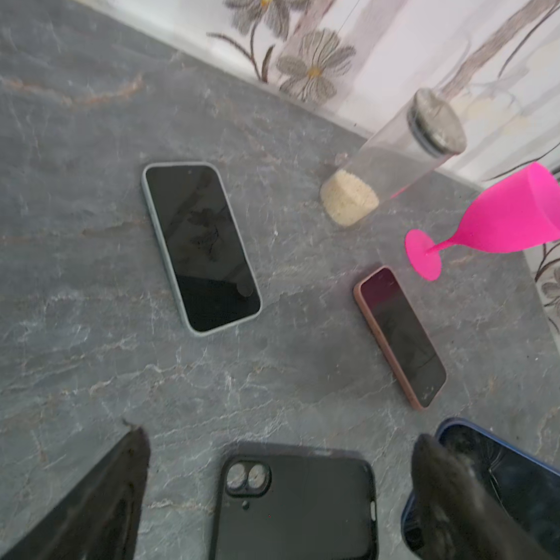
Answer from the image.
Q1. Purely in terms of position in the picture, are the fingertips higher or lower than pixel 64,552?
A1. The fingertips are higher in the picture.

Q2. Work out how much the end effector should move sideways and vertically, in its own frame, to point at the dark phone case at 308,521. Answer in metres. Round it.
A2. The gripper should go 0.02 metres to the right and 0.21 metres down.

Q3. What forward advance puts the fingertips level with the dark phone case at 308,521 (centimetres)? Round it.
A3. Around 9 centimetres forward.

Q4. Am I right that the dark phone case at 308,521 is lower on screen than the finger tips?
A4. Yes.

